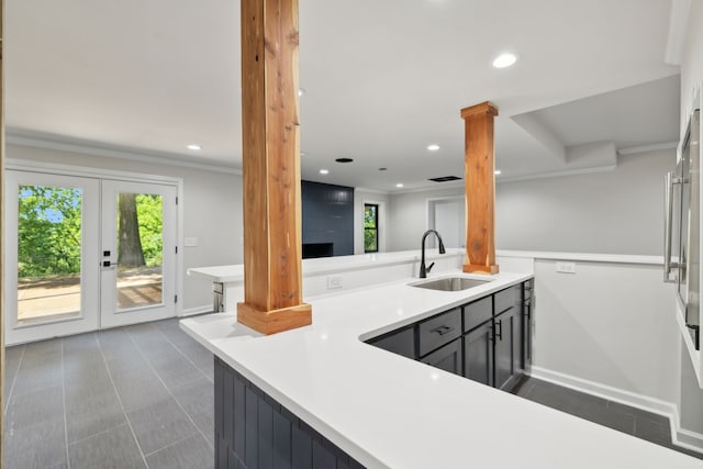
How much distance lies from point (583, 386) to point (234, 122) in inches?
151

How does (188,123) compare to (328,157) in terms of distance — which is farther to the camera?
(328,157)

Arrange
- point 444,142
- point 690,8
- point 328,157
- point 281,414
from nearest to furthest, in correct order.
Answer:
point 281,414 → point 690,8 → point 444,142 → point 328,157

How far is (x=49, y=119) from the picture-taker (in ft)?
9.87

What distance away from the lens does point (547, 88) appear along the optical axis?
7.95 ft

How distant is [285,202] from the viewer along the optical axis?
47.0 inches

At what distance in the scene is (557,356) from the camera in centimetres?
260

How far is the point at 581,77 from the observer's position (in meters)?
2.25

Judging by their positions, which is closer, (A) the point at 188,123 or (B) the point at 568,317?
(B) the point at 568,317

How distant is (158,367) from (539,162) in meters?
5.62

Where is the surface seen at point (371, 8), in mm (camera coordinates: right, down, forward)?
(100, -1111, 1557)

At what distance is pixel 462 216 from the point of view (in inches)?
305

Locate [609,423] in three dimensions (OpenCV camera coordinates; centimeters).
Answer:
(168, 123, 207)

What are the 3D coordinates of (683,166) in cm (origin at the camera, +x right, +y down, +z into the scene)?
(161, -33, 154)

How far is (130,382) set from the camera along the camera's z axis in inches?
104

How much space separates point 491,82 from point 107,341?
185 inches

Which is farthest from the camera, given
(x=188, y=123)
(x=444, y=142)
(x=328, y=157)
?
(x=328, y=157)

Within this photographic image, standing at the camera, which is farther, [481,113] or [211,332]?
[481,113]

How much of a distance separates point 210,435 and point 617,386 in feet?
9.44

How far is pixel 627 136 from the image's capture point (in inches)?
167

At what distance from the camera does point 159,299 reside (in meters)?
4.59

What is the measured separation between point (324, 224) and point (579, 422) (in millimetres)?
6329

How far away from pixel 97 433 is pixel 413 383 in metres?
2.29
